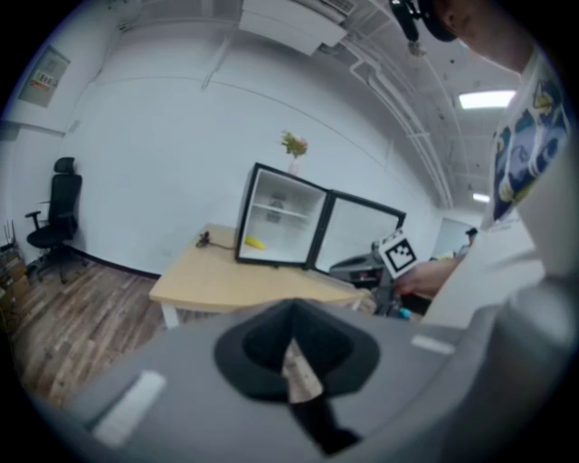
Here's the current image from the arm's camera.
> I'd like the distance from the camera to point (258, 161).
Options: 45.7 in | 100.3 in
45.7 in
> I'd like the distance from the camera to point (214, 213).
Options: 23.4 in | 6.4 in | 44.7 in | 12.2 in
44.7 in
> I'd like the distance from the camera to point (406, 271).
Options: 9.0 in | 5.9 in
9.0 in
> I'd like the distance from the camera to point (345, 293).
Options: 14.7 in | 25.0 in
25.0 in
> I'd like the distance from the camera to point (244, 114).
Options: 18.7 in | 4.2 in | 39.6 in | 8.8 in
39.6 in
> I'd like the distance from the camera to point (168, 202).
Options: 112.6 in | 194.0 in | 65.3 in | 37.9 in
37.9 in
